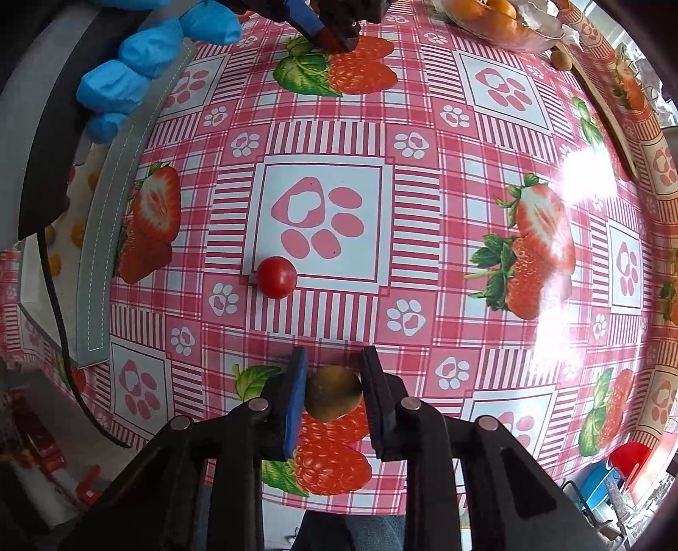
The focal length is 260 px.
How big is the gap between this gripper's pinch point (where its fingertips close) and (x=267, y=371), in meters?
0.037

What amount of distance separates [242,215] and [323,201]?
4.6 cm

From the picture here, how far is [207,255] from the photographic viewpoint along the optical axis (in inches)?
5.44

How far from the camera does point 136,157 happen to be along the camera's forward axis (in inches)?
5.50

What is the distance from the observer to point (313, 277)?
0.131 metres

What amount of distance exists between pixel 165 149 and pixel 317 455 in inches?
9.09

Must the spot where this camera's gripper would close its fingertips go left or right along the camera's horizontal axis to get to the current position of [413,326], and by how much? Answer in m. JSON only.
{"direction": "right", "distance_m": 0.040}

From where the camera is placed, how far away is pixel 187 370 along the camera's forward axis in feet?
0.458

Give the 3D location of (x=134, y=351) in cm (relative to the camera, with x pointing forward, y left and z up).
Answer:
(14.5, 14.4, -4.5)

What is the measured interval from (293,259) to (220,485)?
0.108 metres

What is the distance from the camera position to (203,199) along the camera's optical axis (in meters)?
0.139

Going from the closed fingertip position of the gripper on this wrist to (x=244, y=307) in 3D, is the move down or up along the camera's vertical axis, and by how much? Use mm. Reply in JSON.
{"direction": "up", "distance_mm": 27}

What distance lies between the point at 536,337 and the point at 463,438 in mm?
99

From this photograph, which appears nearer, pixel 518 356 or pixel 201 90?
pixel 518 356

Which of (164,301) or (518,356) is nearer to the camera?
(518,356)

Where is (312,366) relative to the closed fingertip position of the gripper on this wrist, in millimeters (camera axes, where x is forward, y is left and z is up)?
(2, 11, -4)

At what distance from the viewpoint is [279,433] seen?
0.065m

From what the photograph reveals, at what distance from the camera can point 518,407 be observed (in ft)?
0.386

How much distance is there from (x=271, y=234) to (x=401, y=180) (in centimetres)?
7.5

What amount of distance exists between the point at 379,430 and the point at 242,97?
204mm

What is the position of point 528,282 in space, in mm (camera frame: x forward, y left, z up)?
(118, -112, 4)

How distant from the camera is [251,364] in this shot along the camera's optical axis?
0.441 feet

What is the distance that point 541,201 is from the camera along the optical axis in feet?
0.382

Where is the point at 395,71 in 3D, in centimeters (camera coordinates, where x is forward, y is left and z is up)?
(12.6, -4.2, 14.7)
